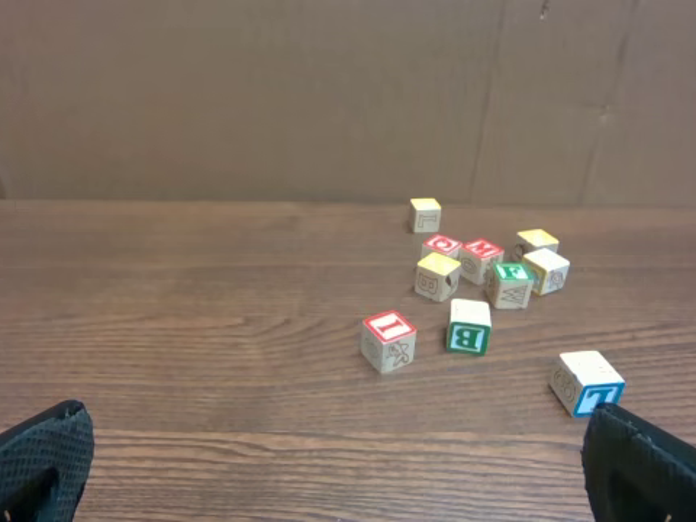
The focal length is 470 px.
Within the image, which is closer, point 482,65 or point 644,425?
point 644,425

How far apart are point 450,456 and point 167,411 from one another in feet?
0.606

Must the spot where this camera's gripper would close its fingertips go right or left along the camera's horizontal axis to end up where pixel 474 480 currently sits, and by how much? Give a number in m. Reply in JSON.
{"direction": "right", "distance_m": 0.078}

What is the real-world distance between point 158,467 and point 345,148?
43.0 cm

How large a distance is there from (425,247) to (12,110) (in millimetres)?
551

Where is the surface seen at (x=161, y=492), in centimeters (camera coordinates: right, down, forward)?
(-10.5, 13.0, 26.0)

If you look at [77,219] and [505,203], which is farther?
[505,203]

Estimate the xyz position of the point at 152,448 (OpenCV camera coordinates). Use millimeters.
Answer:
(-120, 115, 284)

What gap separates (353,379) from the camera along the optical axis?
34.2 cm

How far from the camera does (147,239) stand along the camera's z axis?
1.701 feet

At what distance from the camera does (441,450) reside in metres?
0.291

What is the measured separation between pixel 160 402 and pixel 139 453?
0.041 metres

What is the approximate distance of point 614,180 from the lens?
61.3 cm

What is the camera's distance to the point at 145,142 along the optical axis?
59.8 cm

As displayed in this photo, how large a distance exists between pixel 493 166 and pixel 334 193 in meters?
0.206

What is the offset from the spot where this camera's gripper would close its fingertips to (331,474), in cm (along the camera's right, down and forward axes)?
(-0.6, 9.1, 17.8)

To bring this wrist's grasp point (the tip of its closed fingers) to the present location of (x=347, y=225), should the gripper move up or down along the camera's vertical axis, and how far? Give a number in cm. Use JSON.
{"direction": "up", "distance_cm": 7.6}

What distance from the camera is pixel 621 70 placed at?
0.548m

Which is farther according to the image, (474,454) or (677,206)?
(677,206)

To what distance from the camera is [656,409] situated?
0.326 m

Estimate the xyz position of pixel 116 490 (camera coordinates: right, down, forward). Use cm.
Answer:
(-13.0, 12.9, 25.9)

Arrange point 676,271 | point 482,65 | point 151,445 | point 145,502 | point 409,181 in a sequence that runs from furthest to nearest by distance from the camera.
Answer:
point 409,181 > point 482,65 > point 676,271 > point 151,445 > point 145,502

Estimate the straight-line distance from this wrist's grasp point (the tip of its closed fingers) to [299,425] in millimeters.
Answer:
222

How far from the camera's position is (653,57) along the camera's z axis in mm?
542

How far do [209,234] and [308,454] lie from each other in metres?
0.318

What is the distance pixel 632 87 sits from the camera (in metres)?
0.558

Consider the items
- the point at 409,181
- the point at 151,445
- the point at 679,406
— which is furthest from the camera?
the point at 409,181
